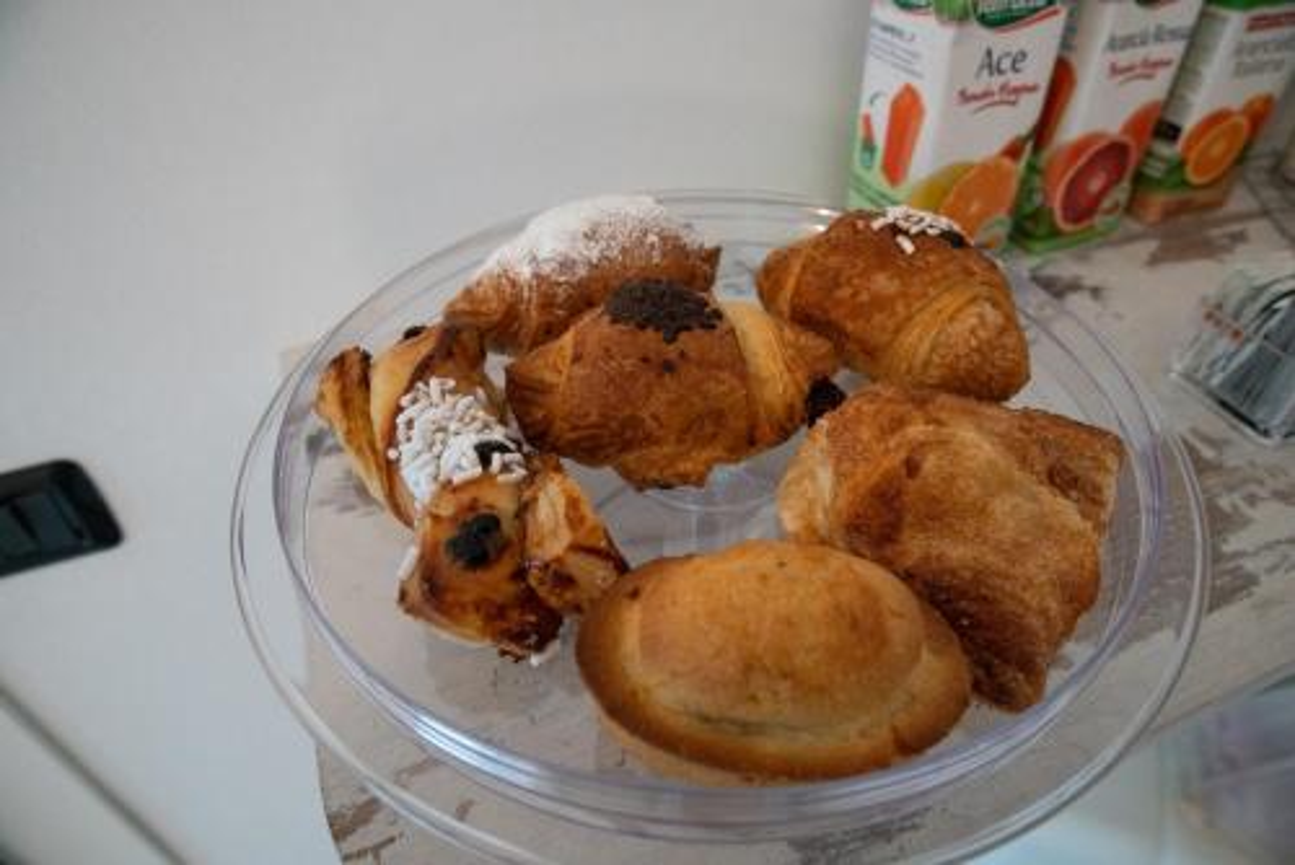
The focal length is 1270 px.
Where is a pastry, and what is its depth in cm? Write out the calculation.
Location: (773, 666)
Edge pixels: (576, 656), (969, 677)
Size in the image = √((969 - 576)² + (677 - 656)²) = 394 px
Physical size ≈ 10.8 cm
Distance from the camera = focal length × physical size / size in the image = 1270 × 10.8 / 394 = 34.8 cm
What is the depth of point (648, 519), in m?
0.46
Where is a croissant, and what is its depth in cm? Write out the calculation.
Location: (964, 516)
Edge pixels: (819, 423), (1094, 599)
Size in the image = √((1094 - 819)² + (599 - 423)²) = 326 px
Physical size ≈ 9.8 cm
Distance from the camera = focal length × physical size / size in the image = 1270 × 9.8 / 326 = 38.2 cm
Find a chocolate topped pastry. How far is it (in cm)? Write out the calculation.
Location: (666, 384)
Edge pixels: (508, 400), (835, 369)
Size in the image = √((835 - 508)² + (400 - 369)²) = 328 px
Physical size ≈ 10.9 cm
Distance from the camera = focal length × physical size / size in the image = 1270 × 10.9 / 328 = 42.2 cm
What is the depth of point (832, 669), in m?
0.34
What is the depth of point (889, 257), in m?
0.46
